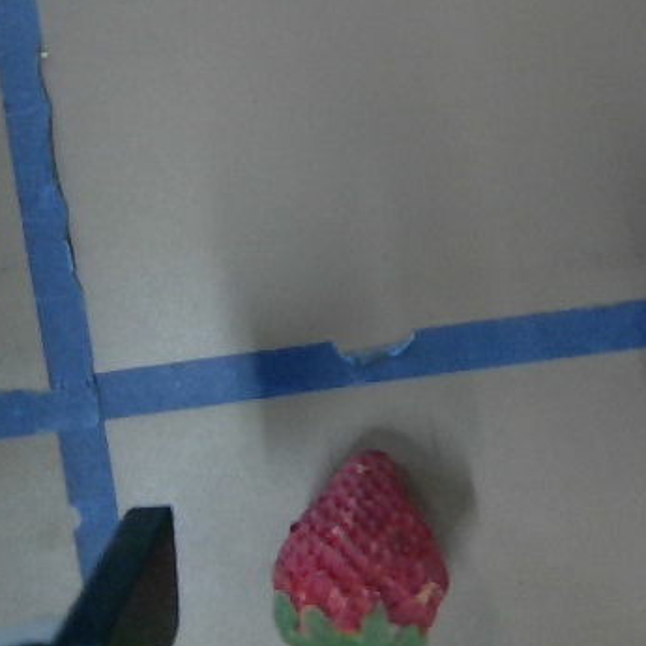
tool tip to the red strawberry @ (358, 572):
1.7 cm
